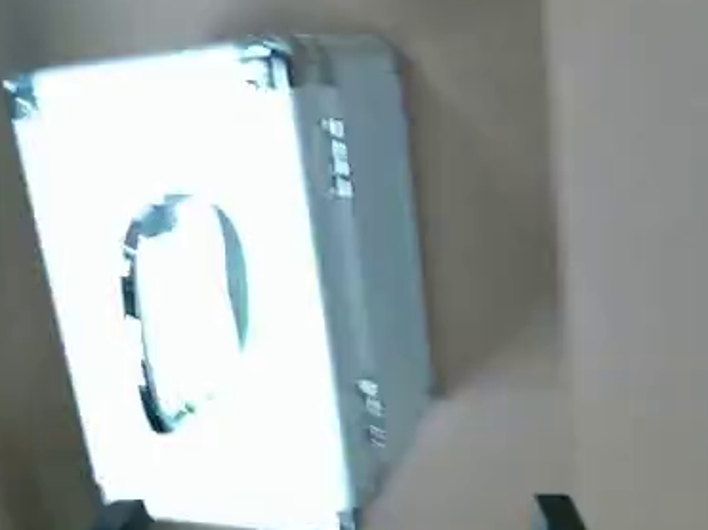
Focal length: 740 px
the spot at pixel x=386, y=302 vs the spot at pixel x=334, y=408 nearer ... The spot at pixel x=334, y=408.
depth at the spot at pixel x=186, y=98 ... 33.4 centimetres.
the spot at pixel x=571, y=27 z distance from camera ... 41.6 centimetres.
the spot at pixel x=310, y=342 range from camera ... 35.3 centimetres.
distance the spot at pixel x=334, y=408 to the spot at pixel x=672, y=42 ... 27.1 centimetres.
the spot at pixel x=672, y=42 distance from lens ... 40.0 centimetres.
